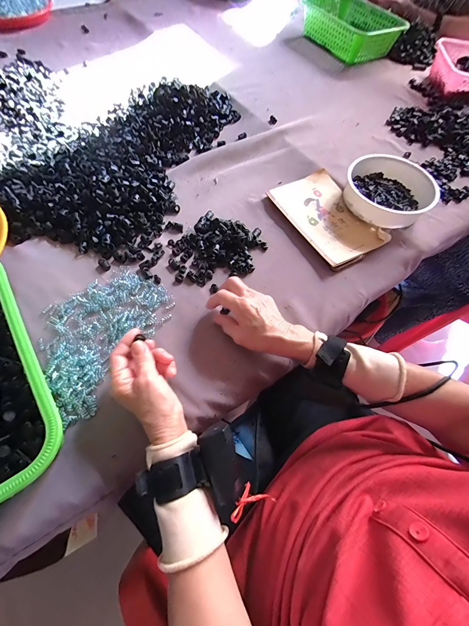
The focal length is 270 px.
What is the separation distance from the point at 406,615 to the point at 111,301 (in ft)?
1.413

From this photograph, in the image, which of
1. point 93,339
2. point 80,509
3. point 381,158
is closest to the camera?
point 80,509

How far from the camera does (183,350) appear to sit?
0.385 metres

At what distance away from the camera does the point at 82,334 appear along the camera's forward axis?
38.5 centimetres

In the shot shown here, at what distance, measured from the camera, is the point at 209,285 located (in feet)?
1.462

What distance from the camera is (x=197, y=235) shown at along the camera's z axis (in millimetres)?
480

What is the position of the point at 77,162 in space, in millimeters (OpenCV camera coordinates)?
(-311, -296, 533)

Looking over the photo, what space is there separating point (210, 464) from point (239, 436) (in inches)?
8.32

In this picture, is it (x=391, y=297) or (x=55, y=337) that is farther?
(x=391, y=297)

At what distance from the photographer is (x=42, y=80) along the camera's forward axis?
2.182 feet

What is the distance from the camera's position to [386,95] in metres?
0.774

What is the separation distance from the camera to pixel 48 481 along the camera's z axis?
0.965ft

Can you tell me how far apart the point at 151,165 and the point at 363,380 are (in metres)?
0.555

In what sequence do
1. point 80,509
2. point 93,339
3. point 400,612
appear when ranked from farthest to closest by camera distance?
point 93,339, point 80,509, point 400,612

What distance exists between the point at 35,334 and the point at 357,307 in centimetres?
49.0

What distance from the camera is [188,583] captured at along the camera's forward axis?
23.0cm

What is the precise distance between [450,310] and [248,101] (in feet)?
2.488

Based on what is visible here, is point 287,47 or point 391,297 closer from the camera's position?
point 391,297

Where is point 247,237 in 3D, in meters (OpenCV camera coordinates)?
(0.024, -0.132, 0.473)

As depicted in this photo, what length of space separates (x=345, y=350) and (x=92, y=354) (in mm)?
334

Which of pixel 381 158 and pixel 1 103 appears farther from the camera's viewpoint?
pixel 1 103

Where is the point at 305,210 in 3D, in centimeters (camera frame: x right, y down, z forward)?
(13.8, -19.9, 52.3)

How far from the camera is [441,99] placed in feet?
2.458
